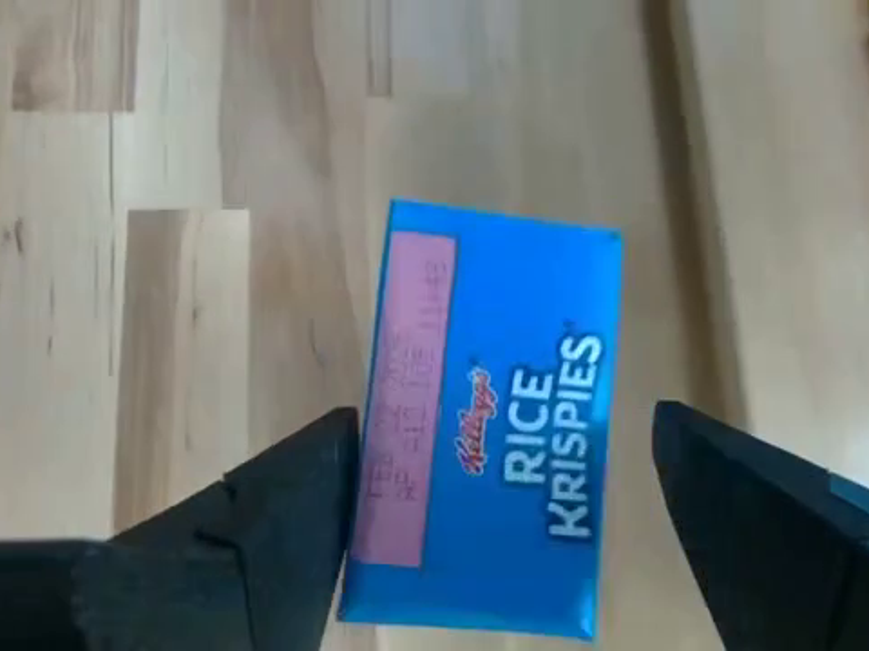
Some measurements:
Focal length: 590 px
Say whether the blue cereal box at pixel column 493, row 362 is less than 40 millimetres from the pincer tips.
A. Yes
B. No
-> A.
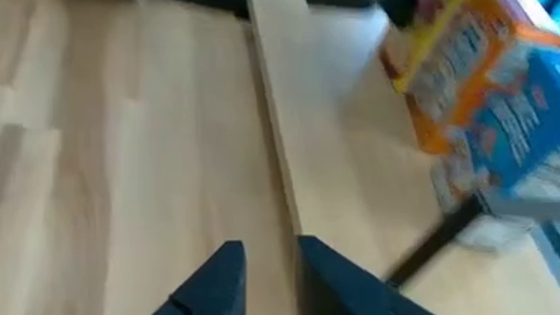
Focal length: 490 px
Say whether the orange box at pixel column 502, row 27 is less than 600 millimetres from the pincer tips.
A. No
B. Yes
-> B.
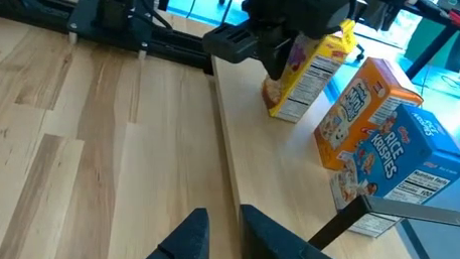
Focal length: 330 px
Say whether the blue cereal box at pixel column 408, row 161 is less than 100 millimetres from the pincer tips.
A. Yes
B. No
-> B.
